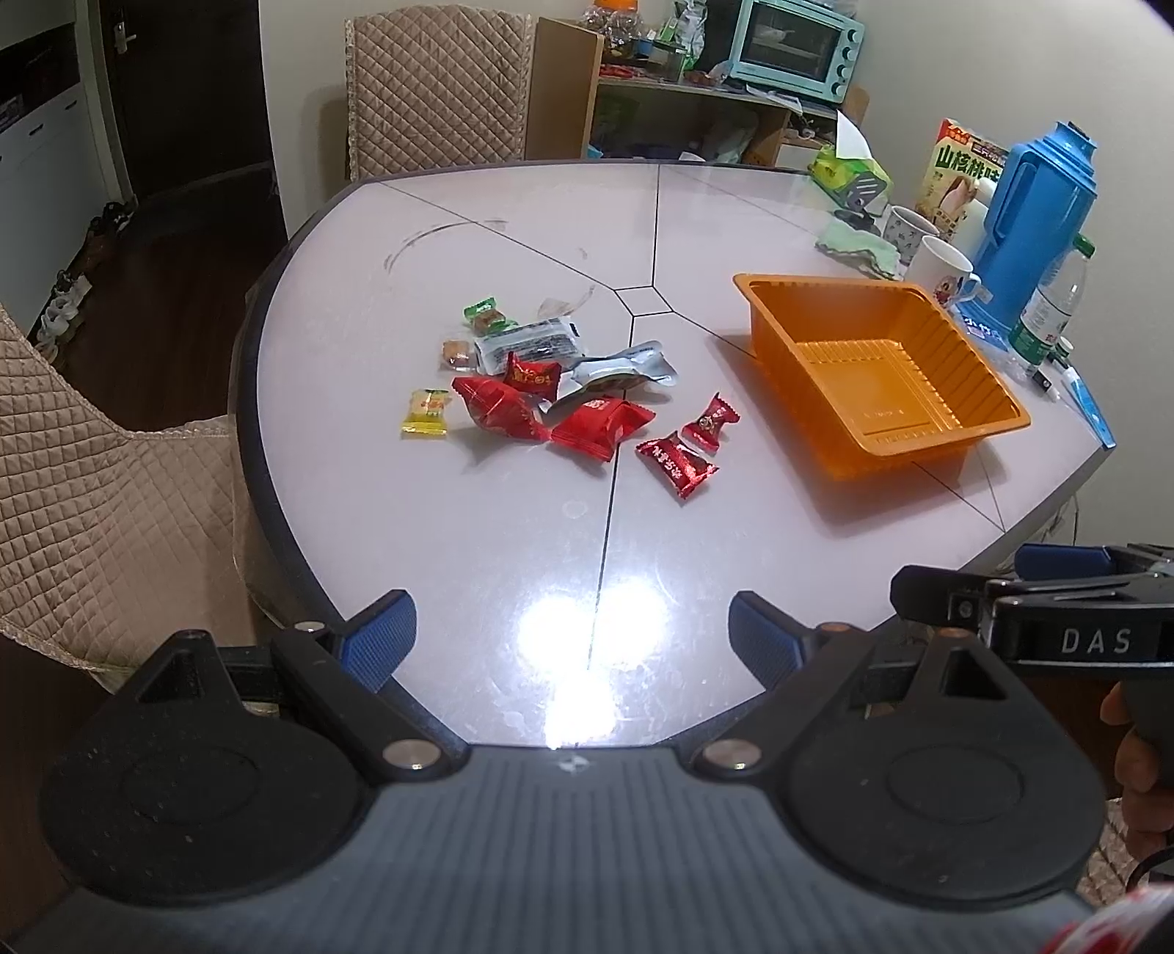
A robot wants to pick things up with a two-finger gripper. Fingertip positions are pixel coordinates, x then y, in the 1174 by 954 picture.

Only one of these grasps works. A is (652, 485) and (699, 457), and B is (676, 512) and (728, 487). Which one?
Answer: A

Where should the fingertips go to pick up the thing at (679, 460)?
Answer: [[647, 495], [705, 451]]

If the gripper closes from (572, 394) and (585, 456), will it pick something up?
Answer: No

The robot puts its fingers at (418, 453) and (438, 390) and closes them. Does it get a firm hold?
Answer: No

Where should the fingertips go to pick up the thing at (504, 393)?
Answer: [[450, 391], [519, 444]]

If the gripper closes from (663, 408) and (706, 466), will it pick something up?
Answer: No

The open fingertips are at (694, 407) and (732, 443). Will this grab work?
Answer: Yes

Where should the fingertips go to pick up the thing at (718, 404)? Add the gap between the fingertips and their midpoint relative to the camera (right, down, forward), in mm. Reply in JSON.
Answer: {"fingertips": [[686, 401], [737, 454]], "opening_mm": 62, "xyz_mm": [108, -29, 418]}

